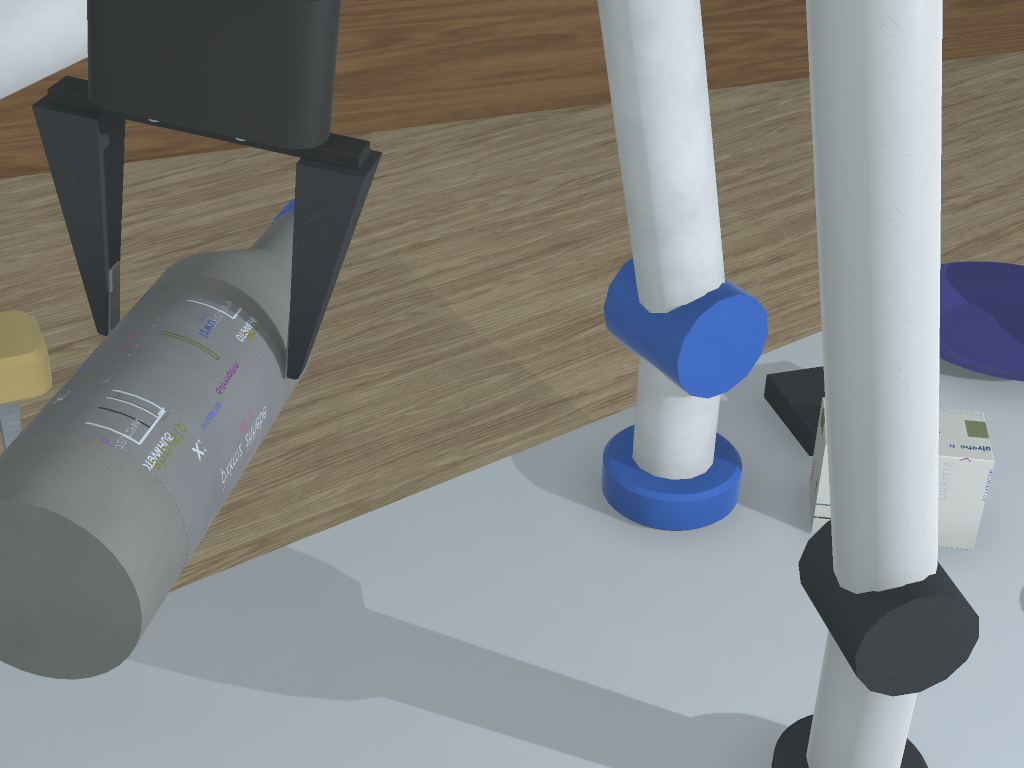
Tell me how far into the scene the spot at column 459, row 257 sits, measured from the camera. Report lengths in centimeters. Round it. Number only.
293
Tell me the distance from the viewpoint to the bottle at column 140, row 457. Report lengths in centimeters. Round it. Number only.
49
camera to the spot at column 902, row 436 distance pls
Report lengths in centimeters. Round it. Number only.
67
